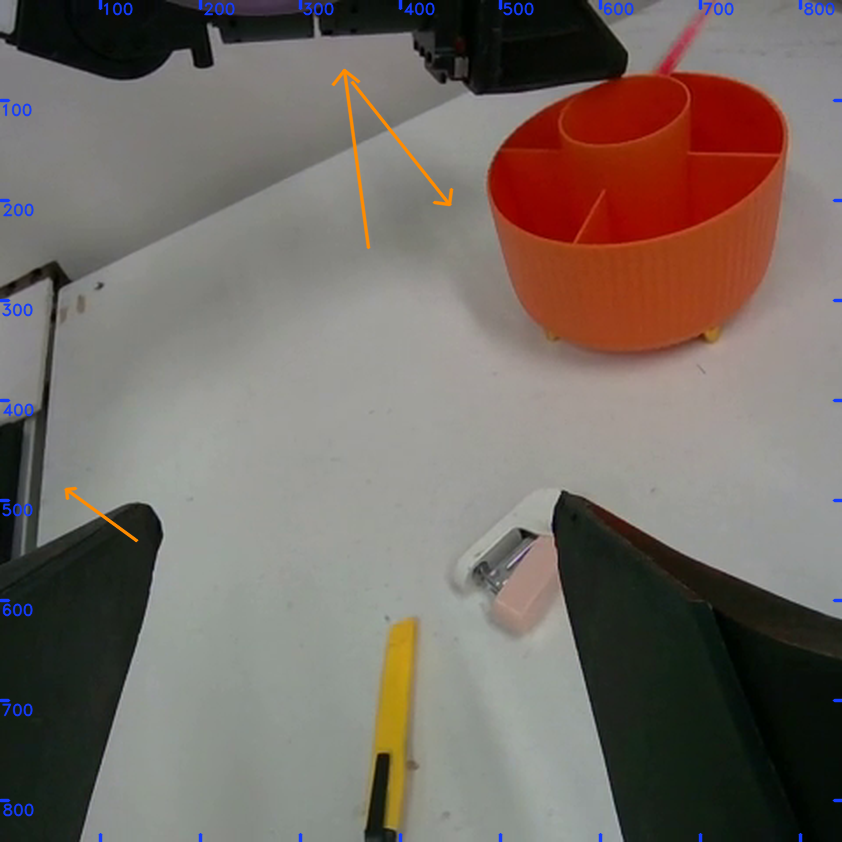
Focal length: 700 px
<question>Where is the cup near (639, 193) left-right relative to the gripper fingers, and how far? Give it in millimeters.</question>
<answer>135 to the right</answer>
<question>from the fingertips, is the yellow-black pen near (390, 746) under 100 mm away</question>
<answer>no</answer>
